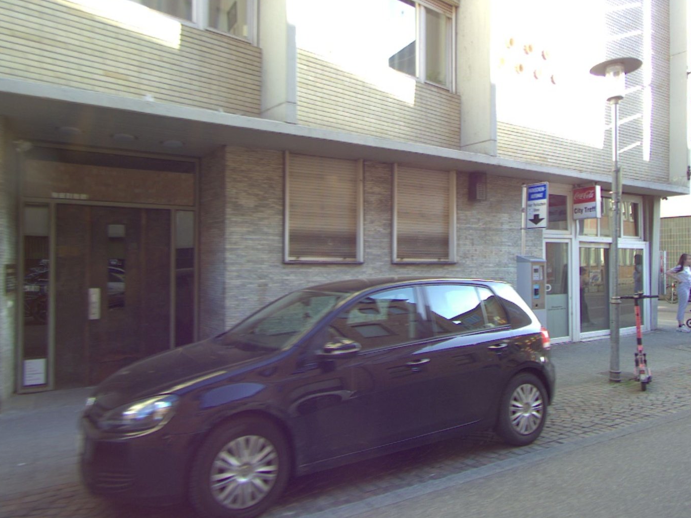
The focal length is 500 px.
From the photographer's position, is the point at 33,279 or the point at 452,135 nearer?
the point at 452,135

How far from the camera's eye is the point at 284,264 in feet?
23.1

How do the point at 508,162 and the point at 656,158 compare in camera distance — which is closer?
the point at 508,162

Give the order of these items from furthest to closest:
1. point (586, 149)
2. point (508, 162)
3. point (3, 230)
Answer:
point (586, 149)
point (508, 162)
point (3, 230)

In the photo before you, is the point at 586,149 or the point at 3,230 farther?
the point at 586,149

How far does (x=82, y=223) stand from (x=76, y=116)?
1.53m

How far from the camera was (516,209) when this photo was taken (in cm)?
902

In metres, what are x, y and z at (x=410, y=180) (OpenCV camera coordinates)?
(1.07, -1.24, 8.15)

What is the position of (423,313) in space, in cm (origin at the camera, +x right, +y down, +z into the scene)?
(64, 43, 409)

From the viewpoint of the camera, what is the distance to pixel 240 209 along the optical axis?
674 centimetres

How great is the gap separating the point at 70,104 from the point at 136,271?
7.83ft

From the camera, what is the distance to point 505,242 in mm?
9046

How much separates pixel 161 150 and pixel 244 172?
1.27m

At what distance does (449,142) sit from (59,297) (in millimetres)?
6245

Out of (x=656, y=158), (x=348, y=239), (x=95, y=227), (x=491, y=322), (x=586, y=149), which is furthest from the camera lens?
(x=656, y=158)

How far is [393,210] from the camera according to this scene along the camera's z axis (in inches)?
315

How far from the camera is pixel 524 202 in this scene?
8604mm

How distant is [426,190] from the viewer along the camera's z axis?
8.33 metres

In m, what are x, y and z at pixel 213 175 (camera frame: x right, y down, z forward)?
(-1.80, -1.10, 6.81)

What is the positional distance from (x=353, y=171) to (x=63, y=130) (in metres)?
3.91

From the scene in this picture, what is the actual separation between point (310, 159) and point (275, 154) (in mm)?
613

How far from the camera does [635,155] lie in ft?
36.0

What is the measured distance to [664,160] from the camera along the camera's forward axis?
1154 centimetres
